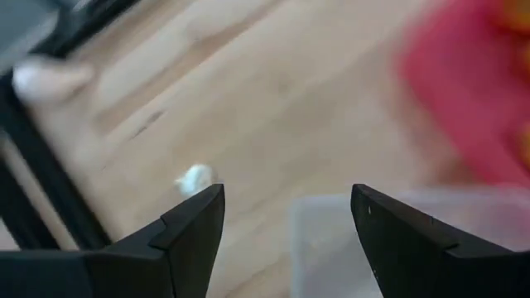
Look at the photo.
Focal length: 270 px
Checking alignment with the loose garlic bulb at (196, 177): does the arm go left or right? left
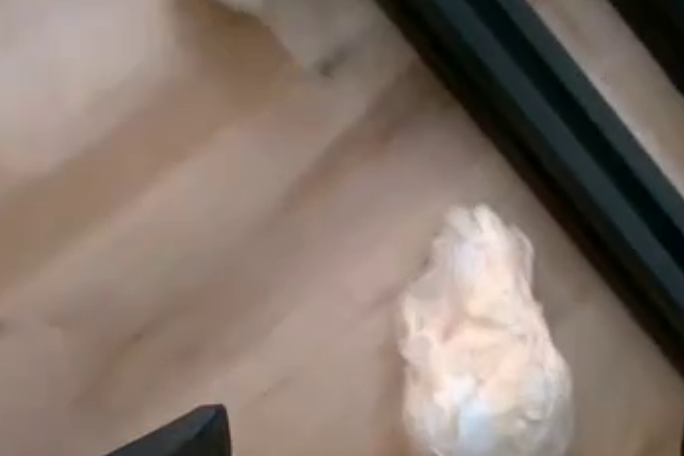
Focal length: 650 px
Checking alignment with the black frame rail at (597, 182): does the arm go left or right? right
